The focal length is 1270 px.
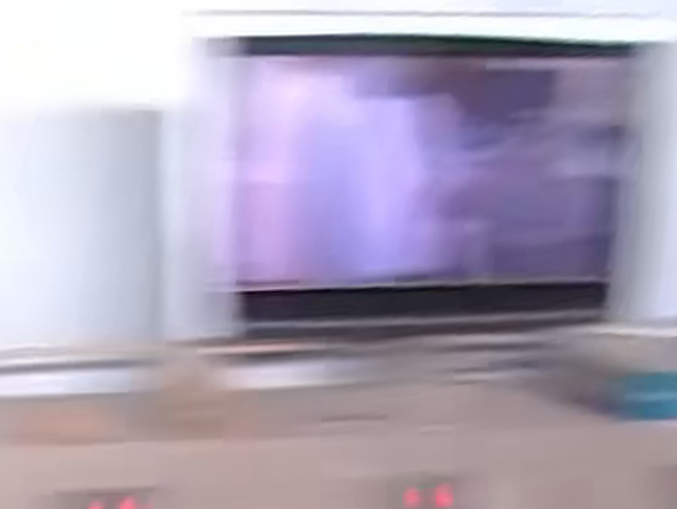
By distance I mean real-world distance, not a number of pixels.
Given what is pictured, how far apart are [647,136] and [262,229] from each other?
545 mm

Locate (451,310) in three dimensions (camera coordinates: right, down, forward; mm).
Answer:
(95, 47, 1075)

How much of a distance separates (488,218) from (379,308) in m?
0.118

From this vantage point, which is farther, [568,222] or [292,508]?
[568,222]

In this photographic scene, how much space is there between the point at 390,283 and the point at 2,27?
1.021 m

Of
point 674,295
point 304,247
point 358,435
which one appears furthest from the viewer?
point 674,295

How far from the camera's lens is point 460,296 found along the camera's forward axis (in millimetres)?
1074

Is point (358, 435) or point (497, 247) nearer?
point (358, 435)

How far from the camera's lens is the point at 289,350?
1.053 meters

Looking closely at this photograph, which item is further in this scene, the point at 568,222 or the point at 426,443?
the point at 568,222

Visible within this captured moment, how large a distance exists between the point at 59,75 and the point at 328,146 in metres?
0.919

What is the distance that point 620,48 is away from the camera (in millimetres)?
1022

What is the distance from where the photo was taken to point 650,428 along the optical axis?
0.986m

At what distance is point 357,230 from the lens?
1027 mm

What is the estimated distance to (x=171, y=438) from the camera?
975mm

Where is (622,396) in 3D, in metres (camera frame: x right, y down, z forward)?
(0.216, 0.108, 0.971)

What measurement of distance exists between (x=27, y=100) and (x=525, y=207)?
0.969 meters

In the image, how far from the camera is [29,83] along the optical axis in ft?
5.993

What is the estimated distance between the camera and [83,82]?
180.1 cm

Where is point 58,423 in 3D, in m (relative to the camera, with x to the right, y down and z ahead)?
(-0.229, 0.138, 1.025)

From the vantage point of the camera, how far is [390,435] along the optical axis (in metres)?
0.937

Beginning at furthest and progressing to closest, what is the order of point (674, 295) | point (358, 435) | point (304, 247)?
point (674, 295), point (304, 247), point (358, 435)

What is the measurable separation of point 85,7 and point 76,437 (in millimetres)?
1053
